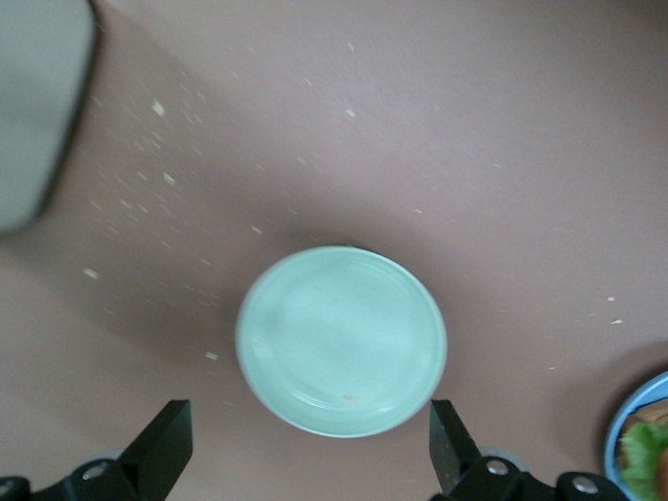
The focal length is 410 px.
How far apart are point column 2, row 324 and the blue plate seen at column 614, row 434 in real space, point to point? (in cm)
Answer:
65.3 cm
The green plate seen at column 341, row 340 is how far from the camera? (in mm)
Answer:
409 mm
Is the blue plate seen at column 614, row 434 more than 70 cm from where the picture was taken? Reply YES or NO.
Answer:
NO
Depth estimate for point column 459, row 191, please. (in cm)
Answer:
37.5 cm
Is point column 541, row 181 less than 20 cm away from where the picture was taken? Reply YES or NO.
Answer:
NO
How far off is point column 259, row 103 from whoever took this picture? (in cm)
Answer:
37.2 cm
